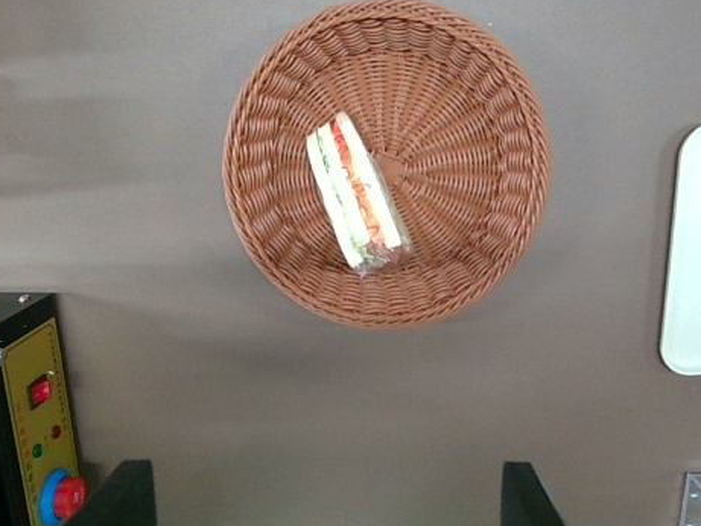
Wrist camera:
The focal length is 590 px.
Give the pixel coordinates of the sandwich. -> (355, 195)
